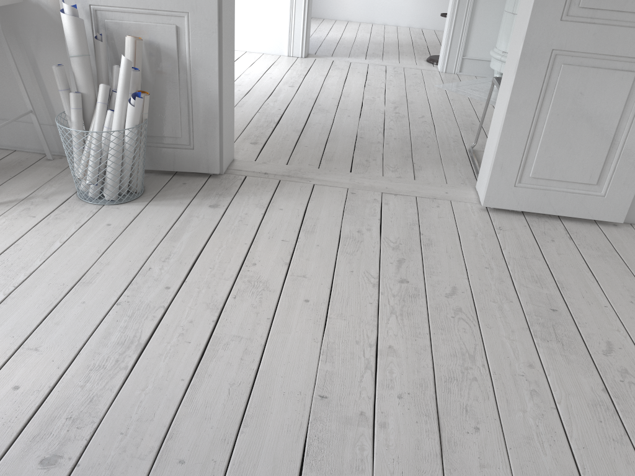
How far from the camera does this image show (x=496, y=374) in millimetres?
1670

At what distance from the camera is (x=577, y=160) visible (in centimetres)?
250

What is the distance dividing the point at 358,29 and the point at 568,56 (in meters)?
5.35

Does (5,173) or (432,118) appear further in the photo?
(432,118)

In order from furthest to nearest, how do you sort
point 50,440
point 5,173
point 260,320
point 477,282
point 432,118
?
point 432,118 > point 5,173 > point 477,282 > point 260,320 > point 50,440

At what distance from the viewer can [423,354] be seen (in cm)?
172

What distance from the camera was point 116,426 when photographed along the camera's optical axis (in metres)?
1.39

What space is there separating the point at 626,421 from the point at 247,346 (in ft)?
3.64

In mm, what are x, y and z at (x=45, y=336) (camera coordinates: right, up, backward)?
(-819, -304, -1657)

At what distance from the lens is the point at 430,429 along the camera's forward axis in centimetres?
146

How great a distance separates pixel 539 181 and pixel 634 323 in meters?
0.84

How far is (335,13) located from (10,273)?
6.89 m

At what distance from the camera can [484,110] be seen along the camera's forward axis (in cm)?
331

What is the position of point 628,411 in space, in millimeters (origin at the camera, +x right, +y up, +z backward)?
(892, -503, -1578)

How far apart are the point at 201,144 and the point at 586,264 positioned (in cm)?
182

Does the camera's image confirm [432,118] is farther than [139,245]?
Yes

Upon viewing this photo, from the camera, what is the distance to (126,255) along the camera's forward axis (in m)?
2.09

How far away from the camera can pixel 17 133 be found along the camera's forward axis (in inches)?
112

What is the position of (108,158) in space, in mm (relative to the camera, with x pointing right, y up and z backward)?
(-875, 322, -2298)

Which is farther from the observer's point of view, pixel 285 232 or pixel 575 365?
pixel 285 232

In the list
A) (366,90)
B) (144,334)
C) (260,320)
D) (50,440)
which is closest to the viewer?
(50,440)

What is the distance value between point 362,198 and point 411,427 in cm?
142

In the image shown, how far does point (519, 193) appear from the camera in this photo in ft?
8.55
